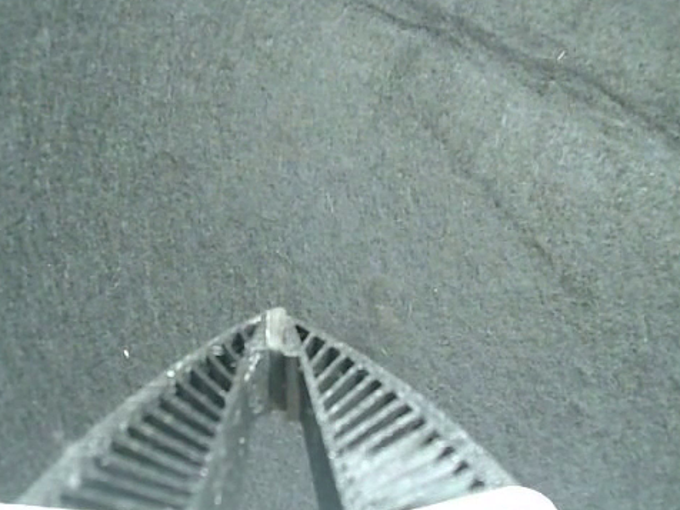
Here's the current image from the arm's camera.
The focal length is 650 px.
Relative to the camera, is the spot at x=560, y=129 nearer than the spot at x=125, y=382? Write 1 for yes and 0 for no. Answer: 0
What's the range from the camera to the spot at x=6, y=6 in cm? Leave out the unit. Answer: 18.0
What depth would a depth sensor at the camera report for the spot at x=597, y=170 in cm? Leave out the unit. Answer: 17.8
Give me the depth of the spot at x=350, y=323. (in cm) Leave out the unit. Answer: 16.2
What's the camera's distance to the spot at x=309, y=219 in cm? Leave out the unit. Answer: 16.9
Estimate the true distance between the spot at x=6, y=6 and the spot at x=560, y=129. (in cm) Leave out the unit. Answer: 16.0
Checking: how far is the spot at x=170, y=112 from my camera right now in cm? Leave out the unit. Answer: 17.5
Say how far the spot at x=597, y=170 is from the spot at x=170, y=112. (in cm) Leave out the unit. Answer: 11.8
